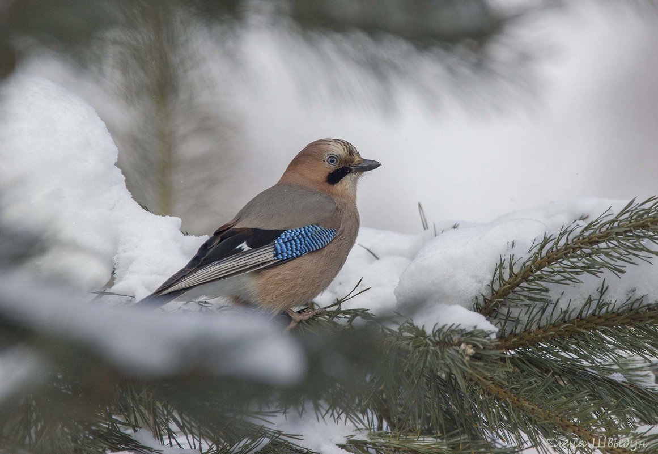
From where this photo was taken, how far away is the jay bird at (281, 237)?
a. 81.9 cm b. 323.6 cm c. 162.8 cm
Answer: a.
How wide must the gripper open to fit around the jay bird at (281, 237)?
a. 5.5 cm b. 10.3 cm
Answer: b.
